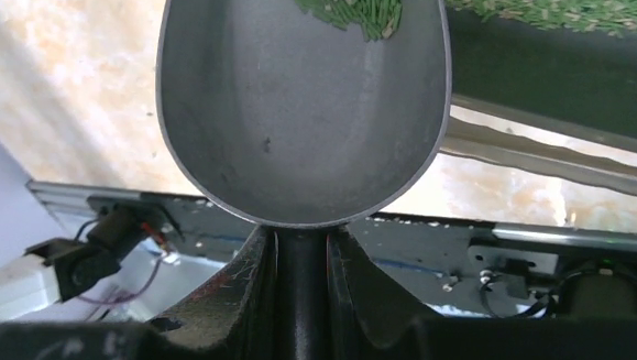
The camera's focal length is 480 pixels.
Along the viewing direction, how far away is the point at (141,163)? 59.6 cm
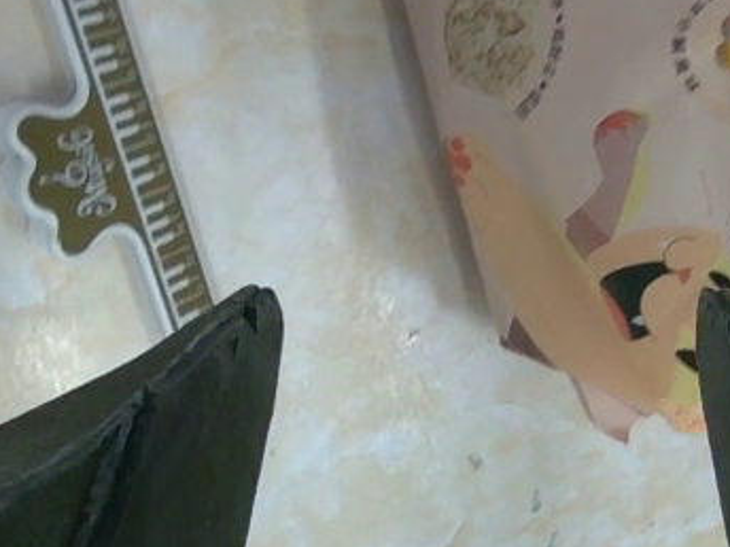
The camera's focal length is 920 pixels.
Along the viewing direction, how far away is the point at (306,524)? 34.3 cm
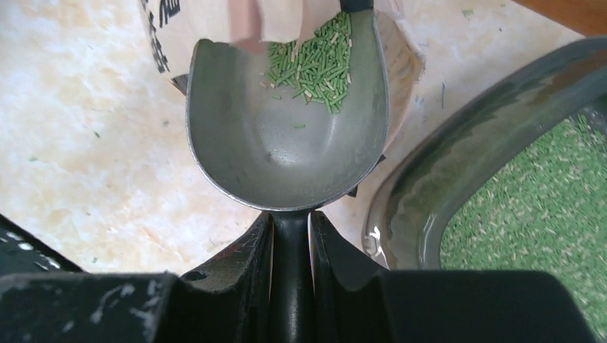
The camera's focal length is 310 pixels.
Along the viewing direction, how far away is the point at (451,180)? 18.8 cm
